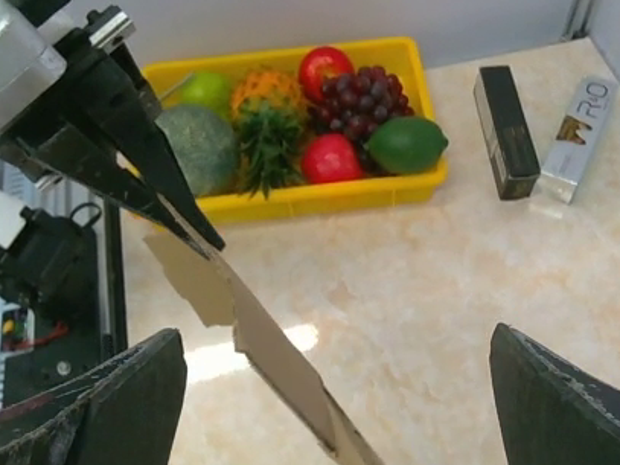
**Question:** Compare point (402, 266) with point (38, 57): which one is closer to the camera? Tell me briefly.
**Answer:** Point (38, 57).

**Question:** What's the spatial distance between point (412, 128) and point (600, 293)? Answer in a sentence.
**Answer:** The distance is about 28.3 centimetres.

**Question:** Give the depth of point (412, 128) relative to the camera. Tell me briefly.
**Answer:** Approximately 65.6 centimetres.

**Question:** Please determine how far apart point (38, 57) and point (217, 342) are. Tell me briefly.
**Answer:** 49.2 centimetres

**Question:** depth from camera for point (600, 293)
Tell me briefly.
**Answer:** Around 64.9 centimetres.

